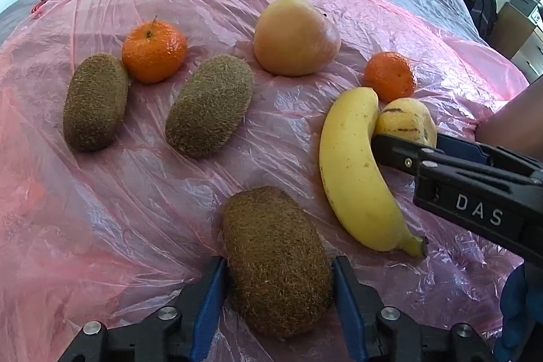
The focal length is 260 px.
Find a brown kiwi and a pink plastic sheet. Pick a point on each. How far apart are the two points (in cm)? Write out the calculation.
Brown kiwi: at (279, 265), depth ≈ 9.8 cm
Pink plastic sheet: at (56, 239), depth ≈ 8.6 cm
Gap across the image ≈ 10.1 cm
Depth gap = 9.8 - 8.6 = 1.2 cm
Straight-line distance = √(gap across the image² + depth gap²) = √(10.1² + 1.2²) = 10.2 cm
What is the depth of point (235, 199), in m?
0.12
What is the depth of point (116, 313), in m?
0.08
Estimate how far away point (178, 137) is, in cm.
12.4
